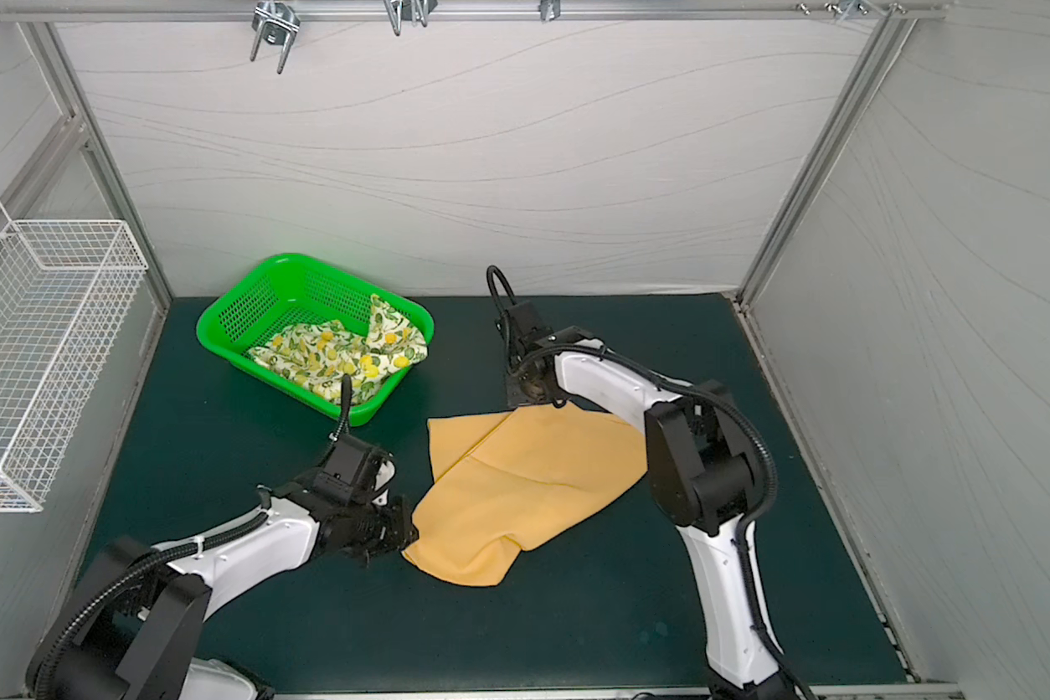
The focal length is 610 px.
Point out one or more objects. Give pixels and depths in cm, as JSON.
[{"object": "aluminium corner frame post", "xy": [879, 56], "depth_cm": 89.0}, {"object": "aluminium top crossbar", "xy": [788, 2], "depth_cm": 81.9}, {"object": "left rear frame post", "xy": [66, 86], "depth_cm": 90.2}]
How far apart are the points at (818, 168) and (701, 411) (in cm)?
64.6
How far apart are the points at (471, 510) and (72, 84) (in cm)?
86.6
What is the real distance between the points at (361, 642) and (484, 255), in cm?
72.9
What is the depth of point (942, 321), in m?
0.809
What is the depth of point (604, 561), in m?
0.927
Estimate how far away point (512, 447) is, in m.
1.018
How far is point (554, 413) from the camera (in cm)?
101.9
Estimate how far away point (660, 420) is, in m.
0.592
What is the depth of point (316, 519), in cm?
63.2
